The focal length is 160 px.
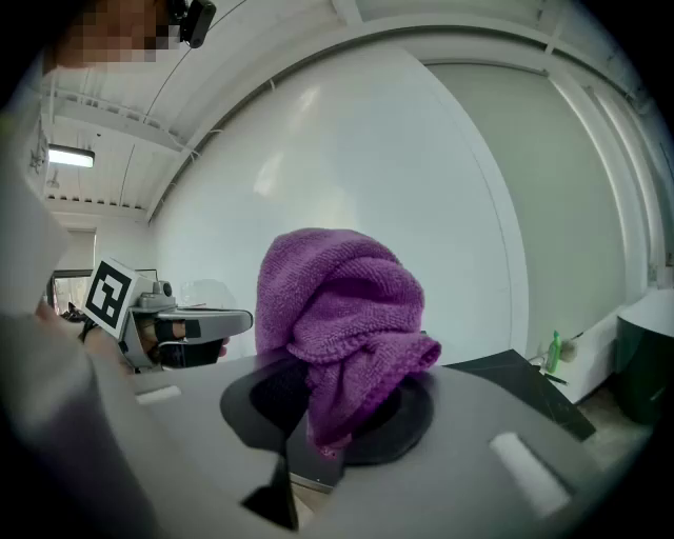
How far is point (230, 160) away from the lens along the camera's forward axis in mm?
981

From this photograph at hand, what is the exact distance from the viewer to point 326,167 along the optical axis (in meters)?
0.704

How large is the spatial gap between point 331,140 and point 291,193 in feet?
1.139

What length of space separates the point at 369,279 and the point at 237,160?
140.6 cm

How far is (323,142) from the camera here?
707 millimetres

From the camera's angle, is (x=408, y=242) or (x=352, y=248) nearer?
(x=352, y=248)

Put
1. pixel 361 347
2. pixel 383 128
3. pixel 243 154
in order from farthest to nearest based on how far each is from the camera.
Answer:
1. pixel 243 154
2. pixel 383 128
3. pixel 361 347

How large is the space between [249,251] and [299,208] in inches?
16.21

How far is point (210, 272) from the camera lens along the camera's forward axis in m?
1.051

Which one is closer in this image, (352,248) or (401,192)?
(352,248)

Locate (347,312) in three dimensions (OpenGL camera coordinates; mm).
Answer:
(5, -25, -84)

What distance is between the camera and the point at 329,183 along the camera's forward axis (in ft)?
2.305

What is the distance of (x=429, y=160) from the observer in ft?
1.801

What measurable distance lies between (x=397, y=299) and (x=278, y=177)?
96.5 centimetres

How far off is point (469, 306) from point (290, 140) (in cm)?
124.1

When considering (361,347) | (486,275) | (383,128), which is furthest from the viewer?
(383,128)

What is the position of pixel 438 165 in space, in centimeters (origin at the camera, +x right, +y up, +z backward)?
(42.4, 42.5, -53.7)

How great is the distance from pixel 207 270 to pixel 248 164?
855mm

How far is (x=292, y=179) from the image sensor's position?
773 millimetres

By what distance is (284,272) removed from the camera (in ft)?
0.298

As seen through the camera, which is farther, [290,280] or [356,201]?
[356,201]

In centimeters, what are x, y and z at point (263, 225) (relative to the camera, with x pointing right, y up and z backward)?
(-41.9, 23.2, -83.9)

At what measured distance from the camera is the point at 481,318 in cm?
49.3
